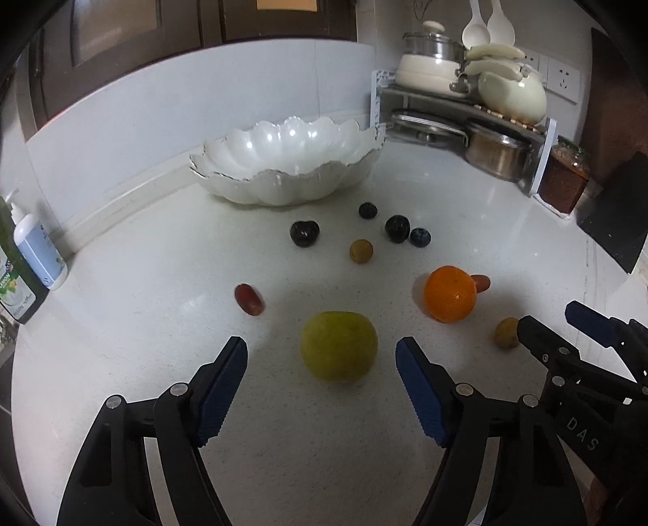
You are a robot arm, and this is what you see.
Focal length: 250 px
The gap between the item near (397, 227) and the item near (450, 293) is 0.07 m.
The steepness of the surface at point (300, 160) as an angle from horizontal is 6°.
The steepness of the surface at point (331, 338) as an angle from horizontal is 18°.
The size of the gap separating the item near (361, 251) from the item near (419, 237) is 0.05 m.
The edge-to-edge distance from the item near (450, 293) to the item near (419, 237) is 0.06 m.
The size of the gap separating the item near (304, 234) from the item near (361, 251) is 0.04 m.
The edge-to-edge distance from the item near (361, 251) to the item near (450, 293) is 0.06 m.
